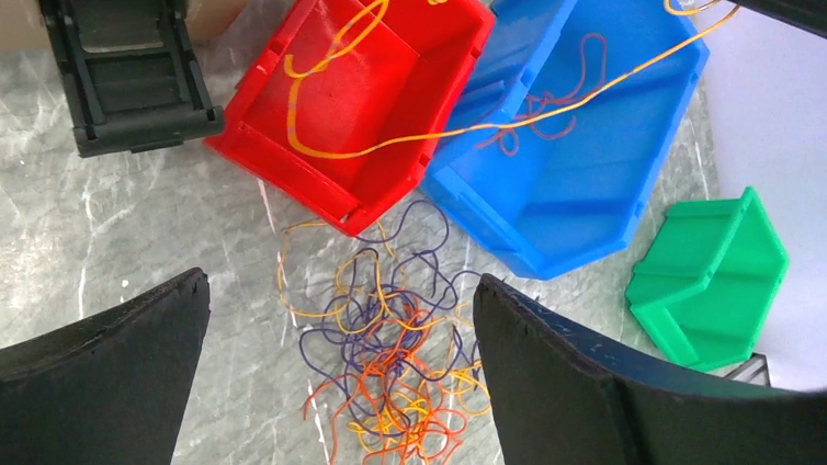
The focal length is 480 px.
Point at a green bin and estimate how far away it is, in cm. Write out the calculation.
Location: (709, 273)
Edge pixels: (650, 249), (772, 300)
Span in the image = sqrt((772 - 650)^2 + (300 - 249)^2) = 132 px
True span ≈ 13.8 cm
Distance = focal length * true span / span in the image = 480 * 13.8 / 132 = 50.2 cm
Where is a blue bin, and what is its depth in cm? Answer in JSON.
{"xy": [547, 204], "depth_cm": 42.3}
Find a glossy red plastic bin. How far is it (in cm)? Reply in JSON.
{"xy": [383, 95], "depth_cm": 37.7}
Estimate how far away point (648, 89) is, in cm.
41.8
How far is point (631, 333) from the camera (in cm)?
52.5
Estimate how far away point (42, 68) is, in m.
0.275
